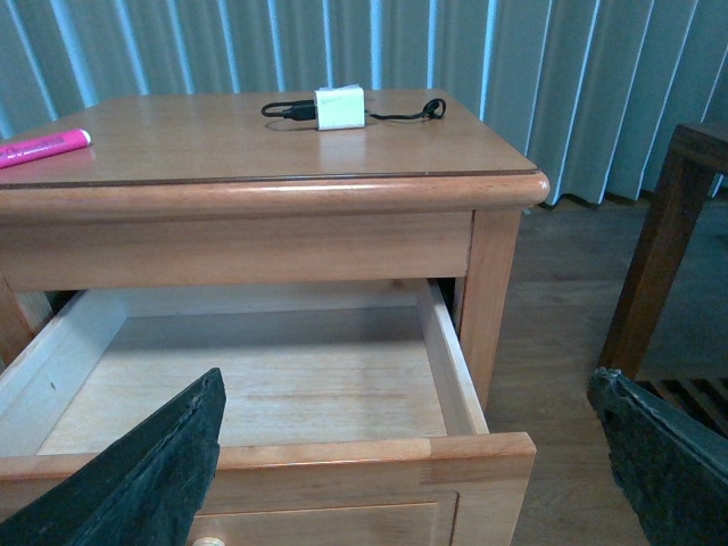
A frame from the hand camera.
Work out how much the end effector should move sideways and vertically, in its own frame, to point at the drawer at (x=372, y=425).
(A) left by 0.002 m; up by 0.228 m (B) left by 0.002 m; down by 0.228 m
(B) left by 0.002 m; down by 0.228 m
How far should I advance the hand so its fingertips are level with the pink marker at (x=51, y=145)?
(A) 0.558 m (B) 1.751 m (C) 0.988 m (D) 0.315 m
(D) 0.315 m
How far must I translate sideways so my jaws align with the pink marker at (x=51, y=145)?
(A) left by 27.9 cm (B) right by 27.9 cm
(A) left by 27.9 cm
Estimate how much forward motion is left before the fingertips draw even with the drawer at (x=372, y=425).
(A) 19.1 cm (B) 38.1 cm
(A) 19.1 cm
